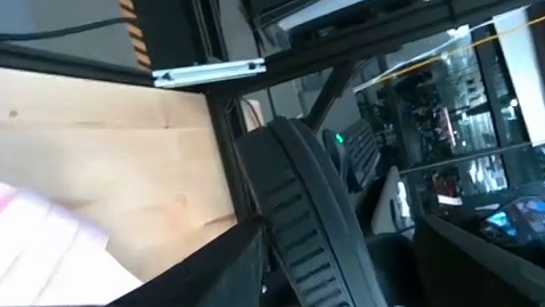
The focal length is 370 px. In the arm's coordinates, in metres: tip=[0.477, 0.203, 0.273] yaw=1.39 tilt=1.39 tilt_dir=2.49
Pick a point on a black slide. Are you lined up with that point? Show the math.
Black slide: pixel (316, 239)
Where the gripper would land if lowered straight down: (345, 229)
Error right in the picture ≈ -0.003 m
Error up in the picture ≈ -0.004 m
Picture right, in the arm's axes = (cos(yaw), sin(yaw)) = (cos(1.39), sin(1.39)) = (0.180, 0.984)
Picture up, in the arm's axes = (-sin(yaw), cos(yaw)) = (-0.984, 0.180)
Move = error right * picture right + error up * picture up = -0.003 * (0.180, 0.984) + (-0.004) * (-0.984, 0.180) = (0.003, -0.004) m
Goal = tip + move = (0.477, 0.203) + (0.003, -0.004) = (0.480, 0.199) m
Distance to move = sqrt(0.003^2 + (-0.004)^2) = 0.005 m
Lined up (within 0.02 m)? 0.005 < 0.02, so yes
